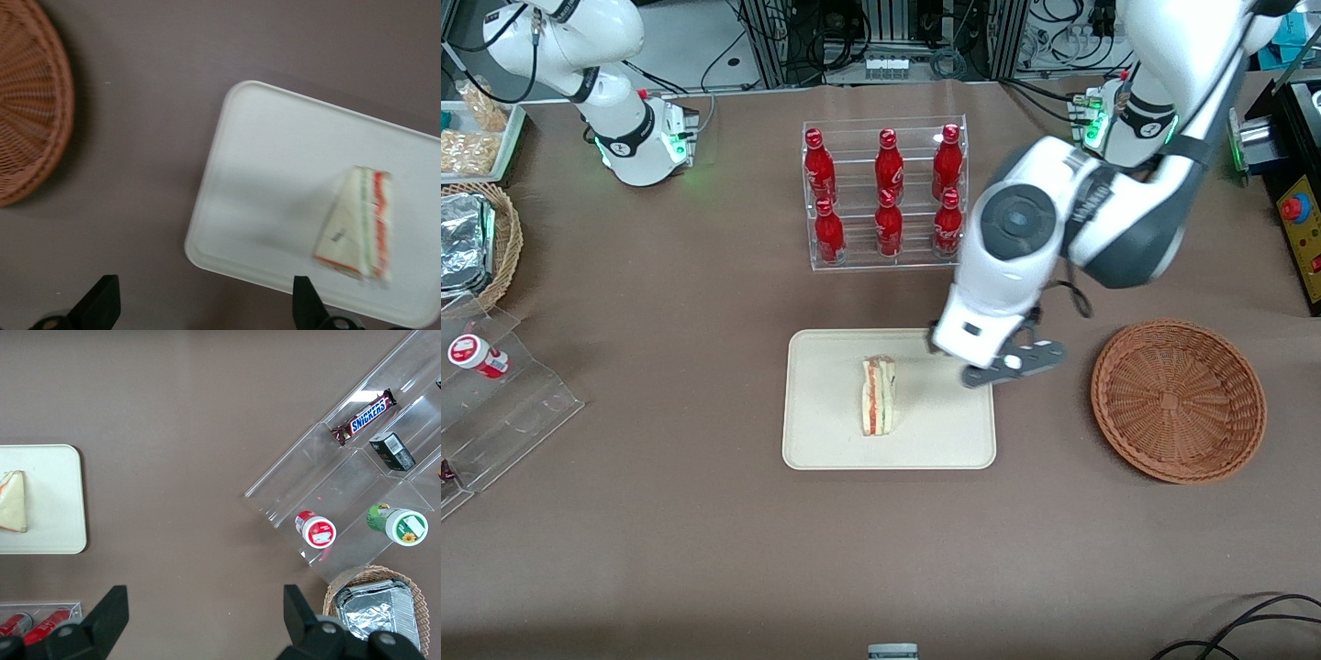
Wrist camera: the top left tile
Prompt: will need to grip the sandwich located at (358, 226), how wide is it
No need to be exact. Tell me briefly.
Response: Just about 9 cm.

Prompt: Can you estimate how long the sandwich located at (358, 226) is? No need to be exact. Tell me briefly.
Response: Maybe 16 cm.

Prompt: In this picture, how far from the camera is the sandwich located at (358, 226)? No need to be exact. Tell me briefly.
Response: Approximately 40 cm.

